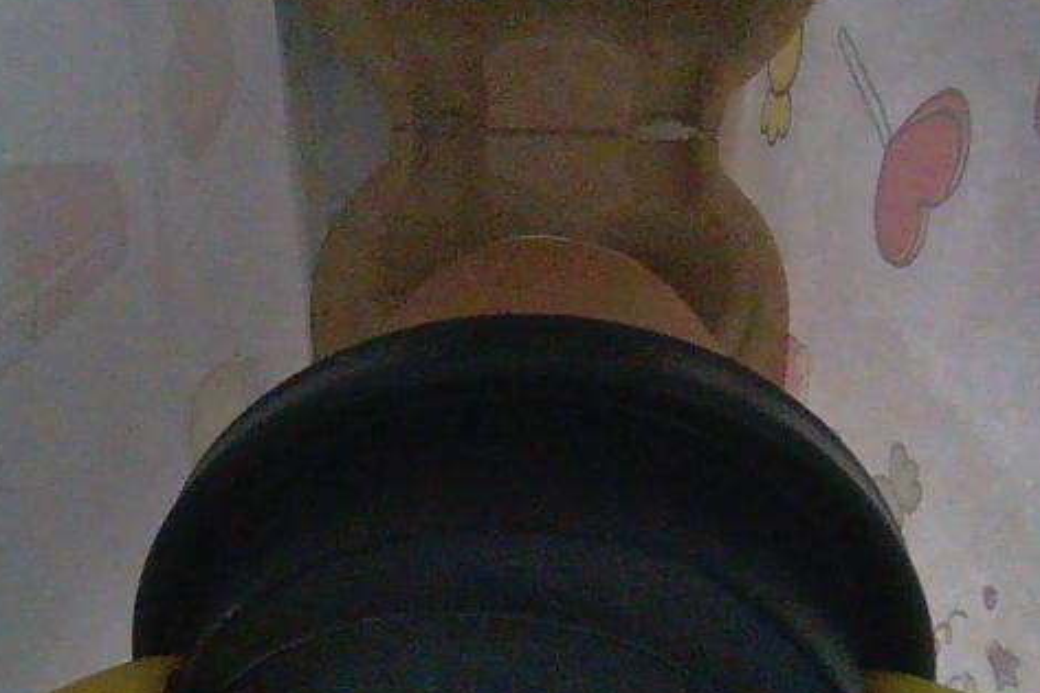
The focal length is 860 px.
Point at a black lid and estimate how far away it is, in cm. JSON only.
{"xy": [528, 599], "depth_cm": 6.7}
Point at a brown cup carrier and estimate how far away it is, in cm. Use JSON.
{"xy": [559, 97], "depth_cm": 17.8}
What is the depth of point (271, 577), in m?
0.07
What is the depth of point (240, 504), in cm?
8.2
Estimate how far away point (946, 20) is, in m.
0.14
